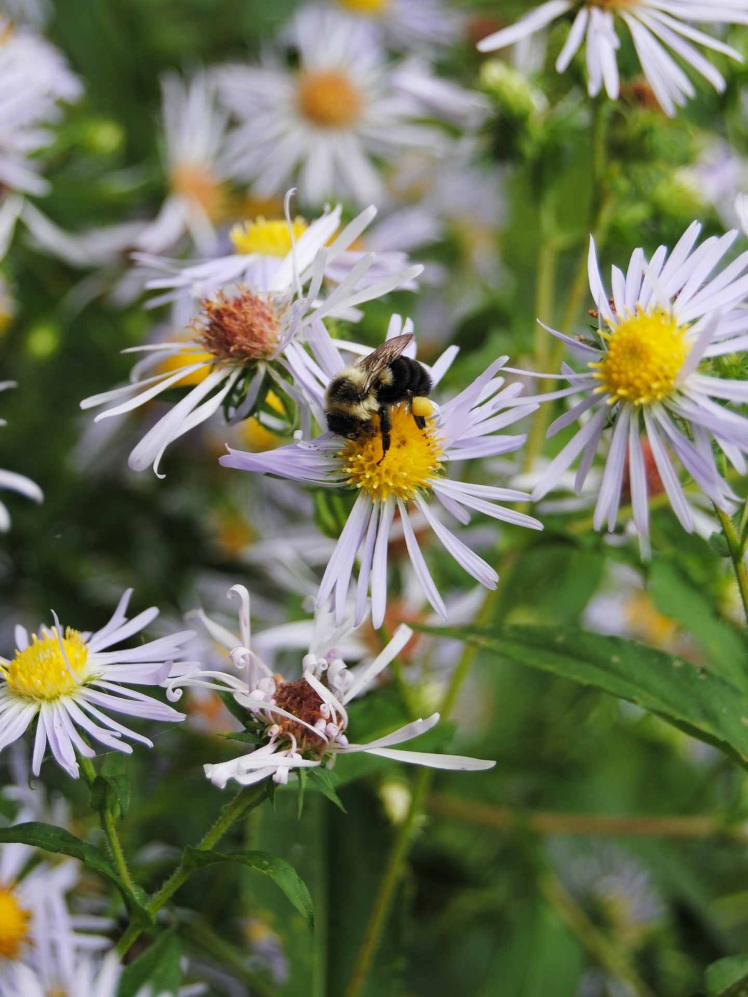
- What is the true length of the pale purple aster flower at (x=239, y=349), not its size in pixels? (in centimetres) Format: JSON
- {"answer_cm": 3.4}
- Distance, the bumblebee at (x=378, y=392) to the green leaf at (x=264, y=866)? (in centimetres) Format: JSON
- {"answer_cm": 4.3}
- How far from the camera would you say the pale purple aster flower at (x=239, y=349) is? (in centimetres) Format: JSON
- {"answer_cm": 13.9}
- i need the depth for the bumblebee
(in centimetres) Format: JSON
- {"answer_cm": 13.6}
